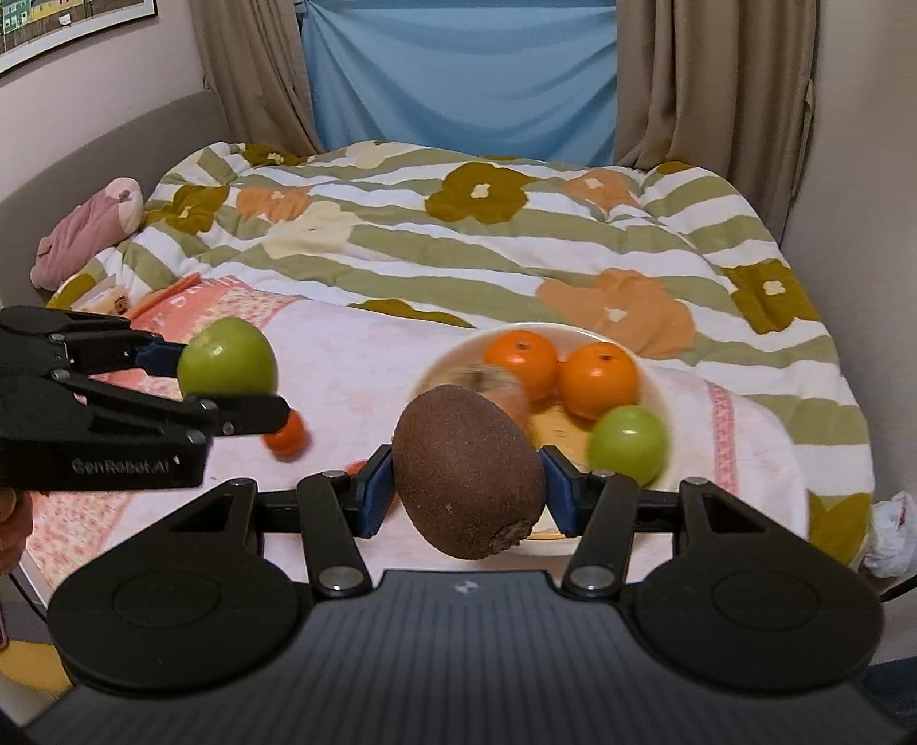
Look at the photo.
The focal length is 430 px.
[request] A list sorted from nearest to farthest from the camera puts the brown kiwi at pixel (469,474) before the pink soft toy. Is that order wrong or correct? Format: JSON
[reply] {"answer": "correct"}
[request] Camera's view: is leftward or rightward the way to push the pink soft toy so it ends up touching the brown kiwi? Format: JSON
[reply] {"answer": "rightward"}
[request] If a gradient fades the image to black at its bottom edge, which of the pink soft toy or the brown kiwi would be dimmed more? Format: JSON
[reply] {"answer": "the brown kiwi"}
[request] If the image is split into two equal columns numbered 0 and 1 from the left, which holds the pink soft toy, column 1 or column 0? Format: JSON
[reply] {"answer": "column 0"}
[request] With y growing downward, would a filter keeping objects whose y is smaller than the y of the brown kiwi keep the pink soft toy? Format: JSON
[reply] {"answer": "yes"}
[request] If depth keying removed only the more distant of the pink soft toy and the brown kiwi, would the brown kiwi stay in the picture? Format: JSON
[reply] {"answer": "yes"}
